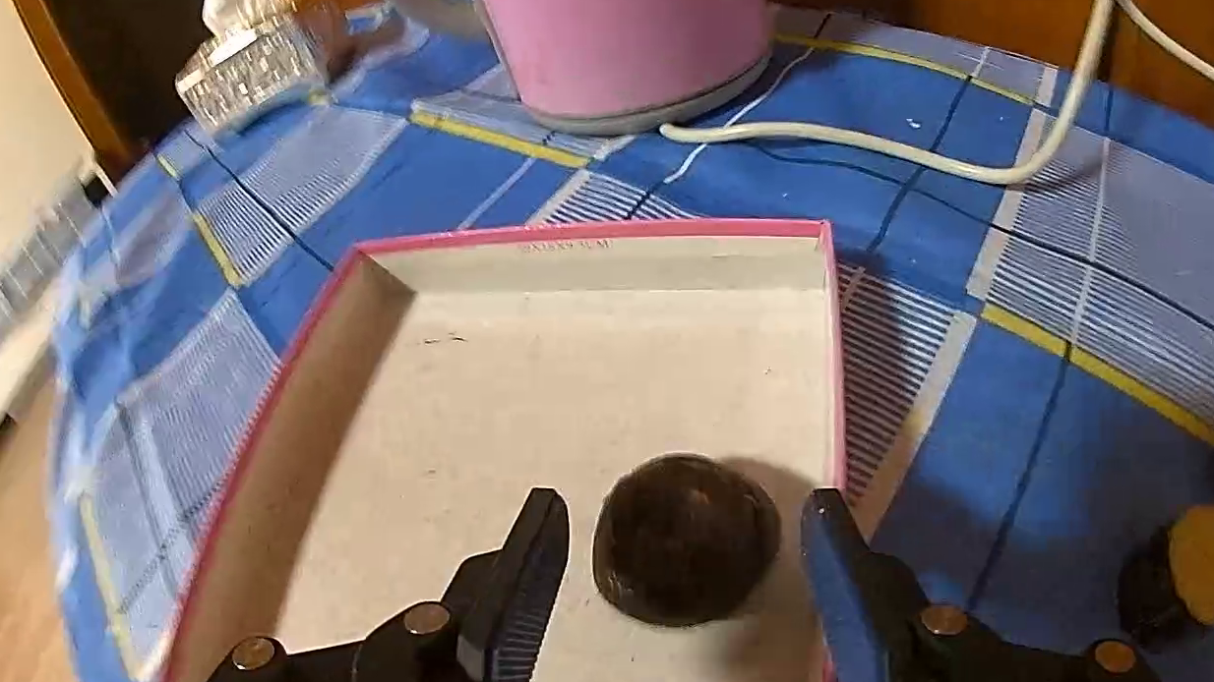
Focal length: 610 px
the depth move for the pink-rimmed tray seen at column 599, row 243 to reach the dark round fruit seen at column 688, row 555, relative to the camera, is closer
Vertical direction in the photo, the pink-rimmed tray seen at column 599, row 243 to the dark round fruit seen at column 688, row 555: down.
